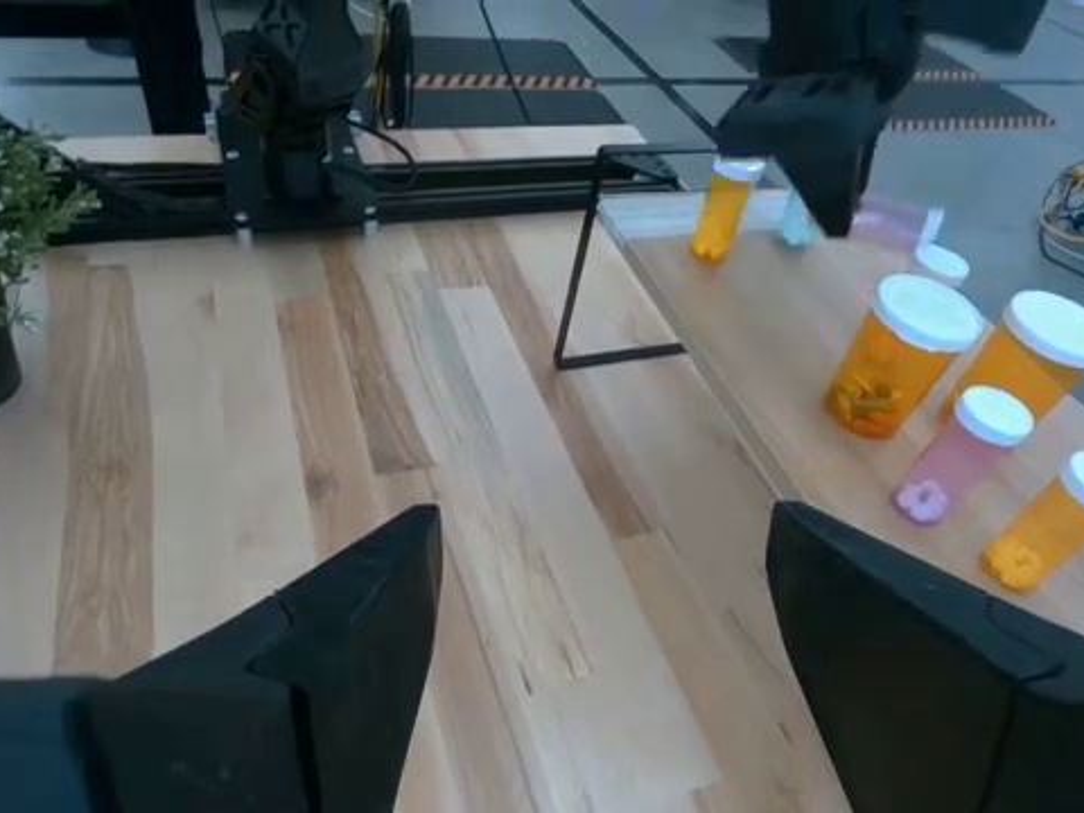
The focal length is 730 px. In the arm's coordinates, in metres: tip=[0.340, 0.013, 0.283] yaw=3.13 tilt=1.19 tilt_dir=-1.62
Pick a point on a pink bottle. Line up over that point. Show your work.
Pink bottle: at (990, 425)
Spot straight below the gripper: below the image
Offset right in the image ~ 0.166 m
Offset up in the image ~ 0.131 m
Image right, in the arm's axes = (cos(yaw), sin(yaw)) = (cos(3.13), sin(3.13)) = (-1.000, 0.012)
Image up, in the arm's axes = (-sin(yaw), cos(yaw)) = (-0.012, -1.000)
Move = offset right * image right + offset up * image up = 0.166 * (-1.000, 0.012) + 0.131 * (-0.012, -1.000) = (-0.168, -0.129) m
Goal = tip + move = (0.340, 0.013) + (-0.168, -0.129) = (0.172, -0.116) m
Distance to move = sqrt((-0.168)**2 + (-0.129)**2) = 0.212 m
Lined up before the move (within 0.02 m)? 0.212 >= 0.02, so no
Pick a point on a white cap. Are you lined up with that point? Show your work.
White cap: at (1055, 326)
Spot straight below the gripper: below the image
Offset right in the image ~ 0.224 m
Offset up in the image ~ 0.194 m
Image right, in the arm's axes = (cos(yaw), sin(yaw)) = (cos(3.13), sin(3.13)) = (-1.000, 0.012)
Image up, in the arm's axes = (-sin(yaw), cos(yaw)) = (-0.012, -1.000)
Move = offset right * image right + offset up * image up = 0.224 * (-1.000, 0.012) + 0.194 * (-0.012, -1.000) = (-0.226, -0.191) m
Goal = tip + move = (0.340, 0.013) + (-0.226, -0.191) = (0.114, -0.178) m
Distance to move = sqrt((-0.226)**2 + (-0.191)**2) = 0.296 m
Lined up (within 0.02 m)? 0.296 >= 0.02, so no
